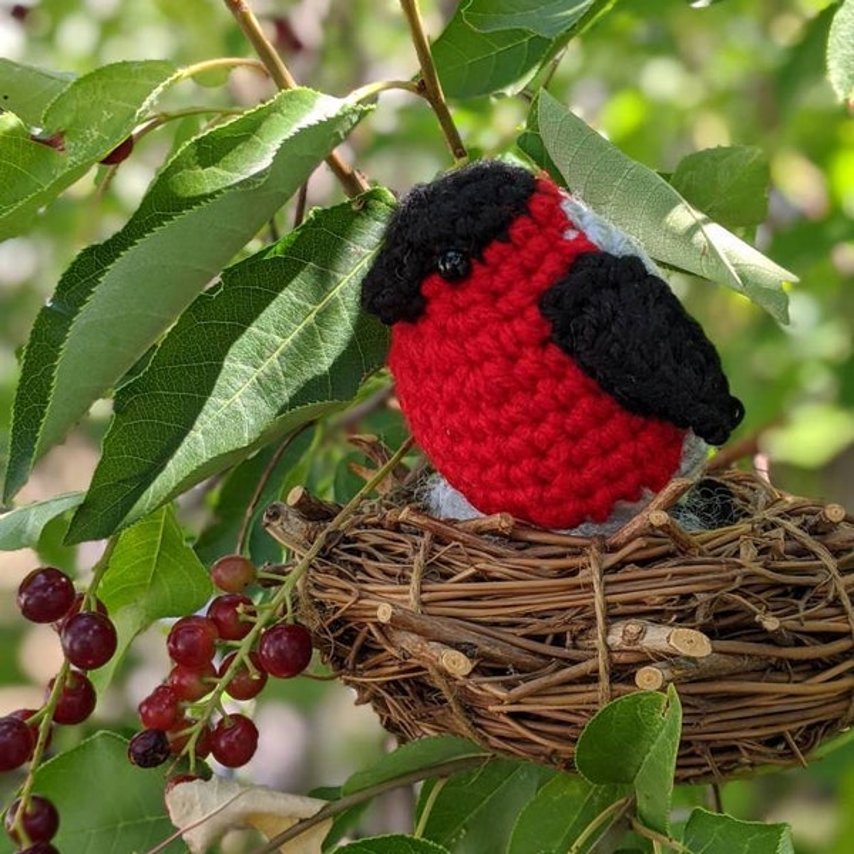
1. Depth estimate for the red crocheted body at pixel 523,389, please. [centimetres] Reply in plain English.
The red crocheted body at pixel 523,389 has a depth from the camera of 31.3 centimetres.
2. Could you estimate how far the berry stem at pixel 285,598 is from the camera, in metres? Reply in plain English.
Looking through the camera, the berry stem at pixel 285,598 is about 0.321 metres away.
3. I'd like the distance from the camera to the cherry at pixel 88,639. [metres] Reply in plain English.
In this image, the depth of the cherry at pixel 88,639 is roughly 0.321 metres.
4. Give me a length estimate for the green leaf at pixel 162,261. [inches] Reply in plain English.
In the real world, the longest dimension of the green leaf at pixel 162,261 is about 2.8 inches.
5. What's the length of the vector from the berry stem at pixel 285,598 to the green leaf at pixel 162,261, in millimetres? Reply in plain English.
A straight line from the berry stem at pixel 285,598 to the green leaf at pixel 162,261 would be 57 millimetres long.
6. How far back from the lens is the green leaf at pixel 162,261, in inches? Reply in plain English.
From the lens, the green leaf at pixel 162,261 is about 11.6 inches away.
